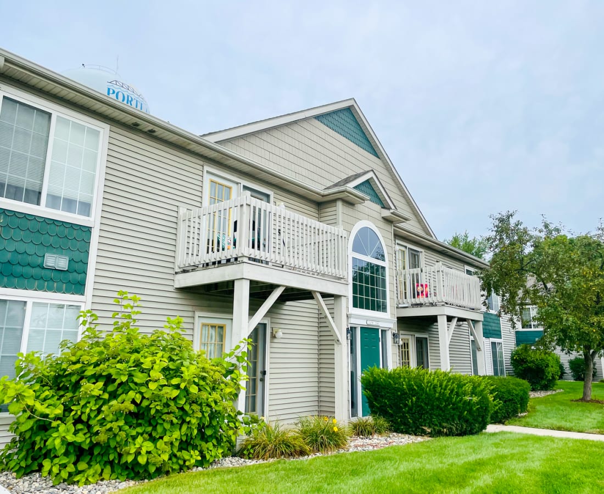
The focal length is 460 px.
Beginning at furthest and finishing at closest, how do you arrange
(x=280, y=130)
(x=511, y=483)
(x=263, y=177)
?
(x=280, y=130)
(x=263, y=177)
(x=511, y=483)

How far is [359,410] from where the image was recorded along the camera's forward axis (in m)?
10.7

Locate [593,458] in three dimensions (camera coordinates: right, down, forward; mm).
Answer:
(4153, 3010, 6523)

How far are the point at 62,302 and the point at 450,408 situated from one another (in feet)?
22.4

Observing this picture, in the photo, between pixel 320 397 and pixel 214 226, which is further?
pixel 320 397

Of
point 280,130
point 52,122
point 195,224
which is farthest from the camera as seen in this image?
point 280,130

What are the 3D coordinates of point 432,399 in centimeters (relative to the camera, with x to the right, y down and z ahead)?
(243, 284, 854)

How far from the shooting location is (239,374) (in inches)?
251

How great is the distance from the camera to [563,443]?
24.9 ft

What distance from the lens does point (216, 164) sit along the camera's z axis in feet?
29.7

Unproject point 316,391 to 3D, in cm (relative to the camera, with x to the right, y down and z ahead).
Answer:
(33, 329, 1045)

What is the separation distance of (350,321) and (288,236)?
334cm

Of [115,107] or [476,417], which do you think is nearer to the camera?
[115,107]

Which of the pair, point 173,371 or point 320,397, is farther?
point 320,397

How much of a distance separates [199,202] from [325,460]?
16.3 ft

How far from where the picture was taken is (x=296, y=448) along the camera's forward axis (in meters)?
6.77

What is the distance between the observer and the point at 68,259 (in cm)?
658

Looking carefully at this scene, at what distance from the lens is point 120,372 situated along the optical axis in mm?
5270

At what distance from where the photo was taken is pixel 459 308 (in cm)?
1404

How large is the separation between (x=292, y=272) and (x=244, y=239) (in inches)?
50.6

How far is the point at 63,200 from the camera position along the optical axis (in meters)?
6.66

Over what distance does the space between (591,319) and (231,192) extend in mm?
11420

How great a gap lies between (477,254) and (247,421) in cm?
4274
